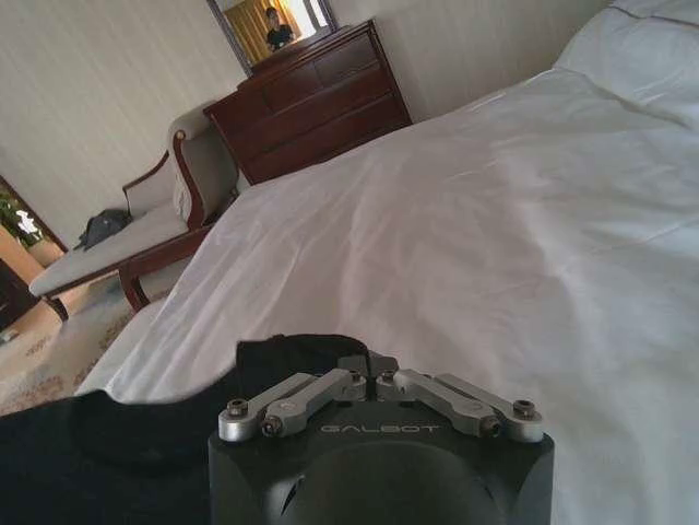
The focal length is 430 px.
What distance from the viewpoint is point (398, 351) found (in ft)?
1.534

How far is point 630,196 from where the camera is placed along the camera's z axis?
483 millimetres

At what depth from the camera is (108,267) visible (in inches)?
116.25

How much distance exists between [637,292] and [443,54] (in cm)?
276.8

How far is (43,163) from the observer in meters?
3.390

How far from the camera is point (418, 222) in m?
0.675

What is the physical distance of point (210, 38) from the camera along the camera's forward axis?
2811 mm

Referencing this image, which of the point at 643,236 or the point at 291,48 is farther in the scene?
the point at 291,48

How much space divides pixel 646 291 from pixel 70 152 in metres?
3.908

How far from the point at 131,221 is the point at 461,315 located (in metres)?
3.482

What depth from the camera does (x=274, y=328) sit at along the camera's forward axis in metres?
0.604

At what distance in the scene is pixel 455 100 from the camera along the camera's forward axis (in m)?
2.876

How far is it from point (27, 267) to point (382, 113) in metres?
4.001

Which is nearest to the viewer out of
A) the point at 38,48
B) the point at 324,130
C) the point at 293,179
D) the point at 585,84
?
the point at 585,84

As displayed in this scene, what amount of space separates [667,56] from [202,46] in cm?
284.6

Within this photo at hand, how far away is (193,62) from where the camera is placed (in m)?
2.899

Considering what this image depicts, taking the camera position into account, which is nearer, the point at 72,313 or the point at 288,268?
the point at 288,268

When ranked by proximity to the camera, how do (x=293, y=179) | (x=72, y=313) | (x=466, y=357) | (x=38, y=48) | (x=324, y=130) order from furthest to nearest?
(x=72, y=313)
(x=38, y=48)
(x=324, y=130)
(x=293, y=179)
(x=466, y=357)

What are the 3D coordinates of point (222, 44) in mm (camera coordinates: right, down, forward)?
(-807, -1472, 2821)

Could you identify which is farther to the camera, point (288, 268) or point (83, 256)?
point (83, 256)

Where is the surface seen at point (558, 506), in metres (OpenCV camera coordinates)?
(0.142, 0.160, 0.281)

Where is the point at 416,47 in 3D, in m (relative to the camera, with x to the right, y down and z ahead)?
(0.467, -1.406, 2.736)

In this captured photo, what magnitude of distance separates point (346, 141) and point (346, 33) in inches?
23.34
